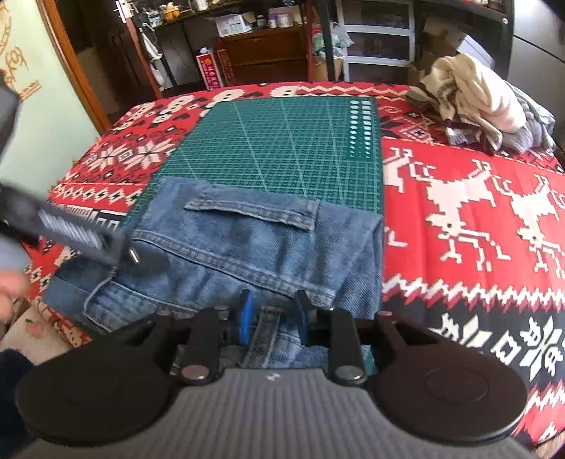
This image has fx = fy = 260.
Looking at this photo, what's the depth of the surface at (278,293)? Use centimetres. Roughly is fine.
around 18 centimeters
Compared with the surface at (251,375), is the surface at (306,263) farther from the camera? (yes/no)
yes
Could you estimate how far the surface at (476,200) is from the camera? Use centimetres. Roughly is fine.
around 22 centimeters
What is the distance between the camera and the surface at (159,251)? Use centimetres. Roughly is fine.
around 22 centimeters
